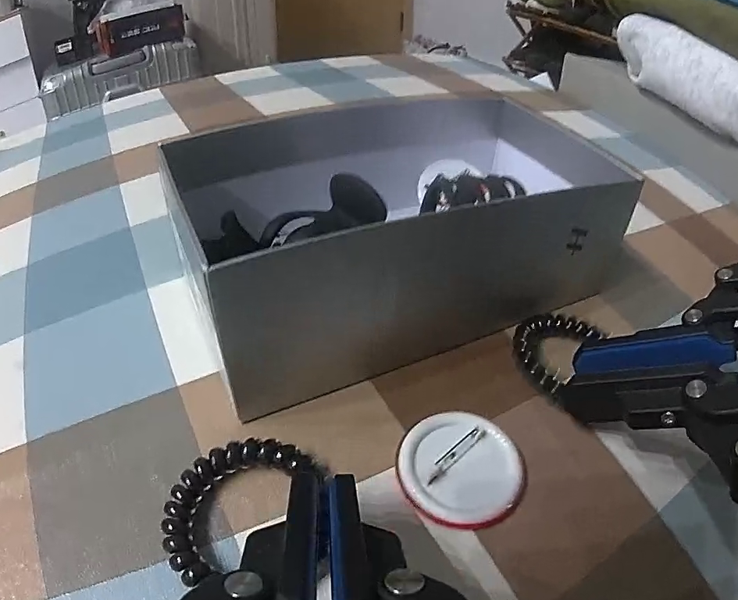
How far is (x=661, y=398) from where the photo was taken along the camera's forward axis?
0.122 m

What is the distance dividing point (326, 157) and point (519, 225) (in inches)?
3.98

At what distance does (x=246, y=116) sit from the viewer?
376 mm

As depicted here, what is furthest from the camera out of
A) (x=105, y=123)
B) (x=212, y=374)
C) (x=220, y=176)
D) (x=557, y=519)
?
(x=105, y=123)

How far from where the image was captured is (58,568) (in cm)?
10.6

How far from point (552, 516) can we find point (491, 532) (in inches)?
0.88

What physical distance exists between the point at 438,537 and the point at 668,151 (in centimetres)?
46.4

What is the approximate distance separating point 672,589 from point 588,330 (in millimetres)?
112

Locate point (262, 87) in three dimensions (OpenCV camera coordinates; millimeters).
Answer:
(-101, -218, 445)

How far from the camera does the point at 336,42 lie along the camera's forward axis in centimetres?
210.1

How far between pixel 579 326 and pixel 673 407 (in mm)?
79

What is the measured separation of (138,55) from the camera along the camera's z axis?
1115 millimetres

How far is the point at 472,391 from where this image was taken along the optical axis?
6.70 inches

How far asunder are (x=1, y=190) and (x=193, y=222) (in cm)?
23.9

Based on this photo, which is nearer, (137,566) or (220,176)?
(137,566)

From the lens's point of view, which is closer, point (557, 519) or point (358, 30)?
point (557, 519)

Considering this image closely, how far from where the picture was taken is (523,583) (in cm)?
11.7

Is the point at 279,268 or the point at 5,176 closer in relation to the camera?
the point at 279,268

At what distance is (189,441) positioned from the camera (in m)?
0.147

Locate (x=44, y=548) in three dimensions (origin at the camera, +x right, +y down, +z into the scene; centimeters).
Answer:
(-10.1, 7.5, 11.0)

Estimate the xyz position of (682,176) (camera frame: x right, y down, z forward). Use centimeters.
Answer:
(29.5, -12.6, 37.5)

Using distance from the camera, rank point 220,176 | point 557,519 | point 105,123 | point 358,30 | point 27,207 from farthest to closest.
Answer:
point 358,30
point 105,123
point 27,207
point 220,176
point 557,519

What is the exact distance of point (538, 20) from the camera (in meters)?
1.407
